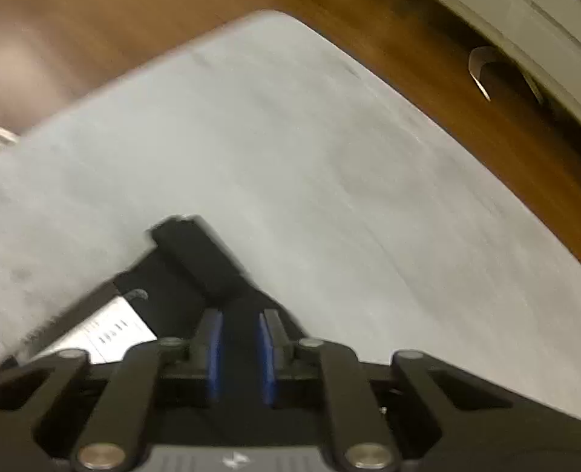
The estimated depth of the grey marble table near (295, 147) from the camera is 10.8 in.
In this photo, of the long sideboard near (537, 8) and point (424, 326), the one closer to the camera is point (424, 326).
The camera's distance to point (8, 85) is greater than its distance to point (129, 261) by 21.7 in.
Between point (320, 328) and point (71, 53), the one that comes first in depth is point (320, 328).
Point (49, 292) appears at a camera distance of 7.7 in.
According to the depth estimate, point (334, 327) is 8.8 in from the camera.
